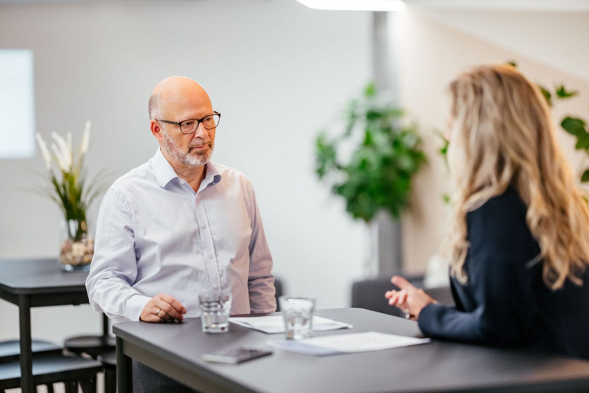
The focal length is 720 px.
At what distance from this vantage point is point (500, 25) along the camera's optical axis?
5.34 meters

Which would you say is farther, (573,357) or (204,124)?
(204,124)

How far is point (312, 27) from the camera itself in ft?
20.6

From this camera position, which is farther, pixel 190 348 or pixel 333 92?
pixel 333 92

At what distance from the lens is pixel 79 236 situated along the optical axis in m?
3.44

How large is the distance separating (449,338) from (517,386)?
1.20 feet

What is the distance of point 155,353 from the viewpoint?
1673mm

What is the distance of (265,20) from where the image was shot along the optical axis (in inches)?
242

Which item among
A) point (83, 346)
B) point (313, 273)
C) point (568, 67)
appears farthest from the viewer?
point (313, 273)

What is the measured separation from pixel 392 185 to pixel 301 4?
1827mm

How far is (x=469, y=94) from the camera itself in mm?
1657

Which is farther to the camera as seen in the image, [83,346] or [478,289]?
[83,346]

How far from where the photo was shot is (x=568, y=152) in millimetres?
4902

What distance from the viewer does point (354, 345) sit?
159cm

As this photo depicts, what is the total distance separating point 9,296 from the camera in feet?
9.79

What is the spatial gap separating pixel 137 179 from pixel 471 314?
1306mm

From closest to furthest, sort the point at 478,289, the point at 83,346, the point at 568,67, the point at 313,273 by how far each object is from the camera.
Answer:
the point at 478,289, the point at 83,346, the point at 568,67, the point at 313,273

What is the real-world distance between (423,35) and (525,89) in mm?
4247

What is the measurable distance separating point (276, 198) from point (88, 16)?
2134 millimetres

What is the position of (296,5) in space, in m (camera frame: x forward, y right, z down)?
(6.21, 0.01, -1.65)

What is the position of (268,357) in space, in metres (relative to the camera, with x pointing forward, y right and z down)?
(1.48, -0.05, 0.33)

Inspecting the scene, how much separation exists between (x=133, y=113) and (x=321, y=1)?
2003 mm

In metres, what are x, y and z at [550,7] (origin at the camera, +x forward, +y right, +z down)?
(4.97, 1.77, -1.31)
